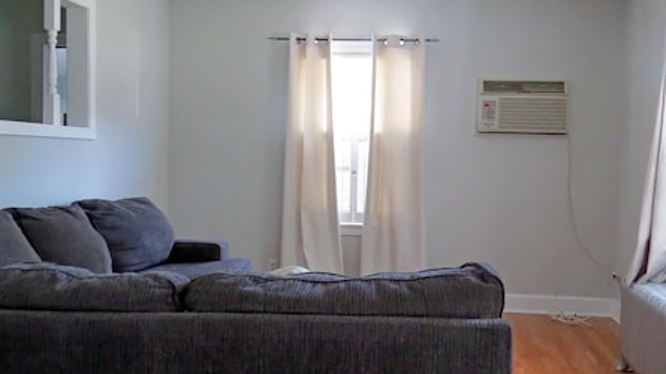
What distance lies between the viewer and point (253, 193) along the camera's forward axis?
461 cm

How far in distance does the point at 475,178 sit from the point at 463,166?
129mm

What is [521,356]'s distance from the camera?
3.32m

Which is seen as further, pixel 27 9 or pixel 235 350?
pixel 27 9

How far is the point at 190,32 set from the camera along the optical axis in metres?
4.63

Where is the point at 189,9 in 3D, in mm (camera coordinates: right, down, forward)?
(-1105, -1376, 4618)

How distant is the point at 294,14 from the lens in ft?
14.7

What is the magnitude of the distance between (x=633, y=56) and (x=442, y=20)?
1388 millimetres

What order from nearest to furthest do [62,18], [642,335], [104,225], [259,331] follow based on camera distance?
[259,331], [642,335], [104,225], [62,18]

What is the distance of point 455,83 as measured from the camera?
4.32m

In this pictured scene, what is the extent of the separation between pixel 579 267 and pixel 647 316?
1.66 meters

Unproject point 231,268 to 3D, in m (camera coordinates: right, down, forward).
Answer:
(-0.58, 0.47, 3.41)

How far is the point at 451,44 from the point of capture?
4.31m

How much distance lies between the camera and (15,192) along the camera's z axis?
121 inches

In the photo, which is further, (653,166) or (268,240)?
(268,240)

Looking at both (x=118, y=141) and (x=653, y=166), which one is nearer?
(x=653, y=166)

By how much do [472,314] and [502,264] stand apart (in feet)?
10.5

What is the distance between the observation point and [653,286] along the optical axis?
9.28 feet

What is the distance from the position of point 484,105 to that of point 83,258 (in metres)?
2.88

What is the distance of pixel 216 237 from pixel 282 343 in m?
3.46

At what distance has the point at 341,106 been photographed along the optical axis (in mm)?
4461

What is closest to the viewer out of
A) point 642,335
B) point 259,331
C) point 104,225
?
point 259,331

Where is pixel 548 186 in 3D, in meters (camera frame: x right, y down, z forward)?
(1.63, -0.01, 4.25)
